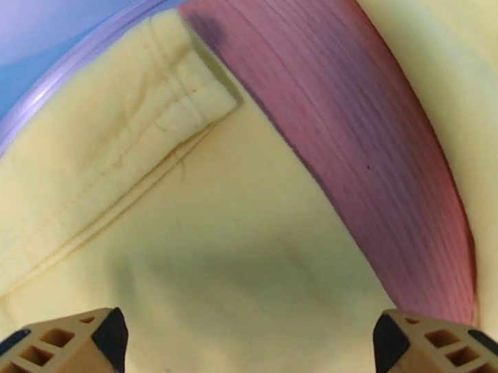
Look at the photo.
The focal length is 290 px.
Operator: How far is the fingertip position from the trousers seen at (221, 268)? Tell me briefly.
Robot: Roughly 3.2 centimeters.
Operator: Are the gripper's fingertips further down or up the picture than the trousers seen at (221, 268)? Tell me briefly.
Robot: In the picture, the gripper's fingertips appear further down.
